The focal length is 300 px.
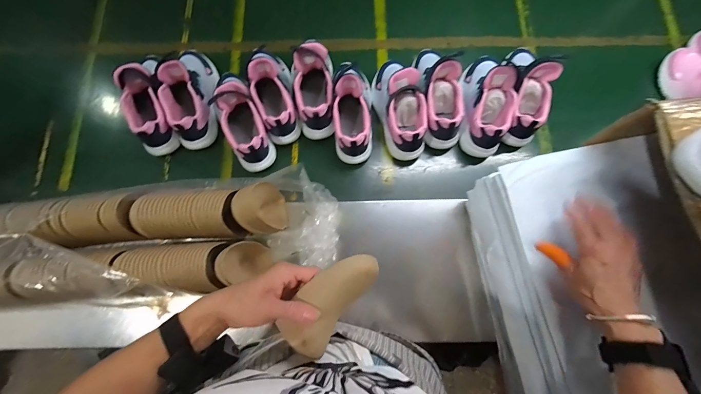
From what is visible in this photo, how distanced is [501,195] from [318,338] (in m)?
0.350

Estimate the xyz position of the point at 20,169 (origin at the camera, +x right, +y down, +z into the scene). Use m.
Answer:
(-0.751, -0.064, 0.673)

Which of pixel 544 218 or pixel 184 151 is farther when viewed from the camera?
pixel 184 151

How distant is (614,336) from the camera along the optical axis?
307mm

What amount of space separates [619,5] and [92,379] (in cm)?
177.1

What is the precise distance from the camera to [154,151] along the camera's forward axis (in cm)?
61.1

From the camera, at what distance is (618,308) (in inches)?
12.65

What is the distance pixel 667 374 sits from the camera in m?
0.281

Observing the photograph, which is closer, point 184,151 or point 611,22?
point 184,151

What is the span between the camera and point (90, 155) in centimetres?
64.2

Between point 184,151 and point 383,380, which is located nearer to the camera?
point 383,380

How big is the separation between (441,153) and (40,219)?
709mm

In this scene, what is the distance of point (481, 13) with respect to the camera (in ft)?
2.988

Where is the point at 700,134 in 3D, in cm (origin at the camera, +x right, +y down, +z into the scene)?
(37.0, -6.6, 31.3)

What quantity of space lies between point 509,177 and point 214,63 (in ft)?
2.175

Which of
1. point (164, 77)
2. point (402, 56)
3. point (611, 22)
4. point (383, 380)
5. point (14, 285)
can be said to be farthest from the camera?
point (611, 22)

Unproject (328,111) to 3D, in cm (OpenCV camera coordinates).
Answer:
(-4.5, -17.2, 59.7)

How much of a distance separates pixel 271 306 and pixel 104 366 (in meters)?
0.163

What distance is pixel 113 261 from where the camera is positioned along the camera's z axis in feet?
1.423

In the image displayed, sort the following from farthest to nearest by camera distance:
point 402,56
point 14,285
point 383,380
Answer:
point 402,56 > point 14,285 > point 383,380

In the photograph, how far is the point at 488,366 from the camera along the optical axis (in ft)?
3.697

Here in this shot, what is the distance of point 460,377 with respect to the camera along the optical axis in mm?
1156

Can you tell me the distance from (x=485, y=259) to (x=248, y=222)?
40.9cm
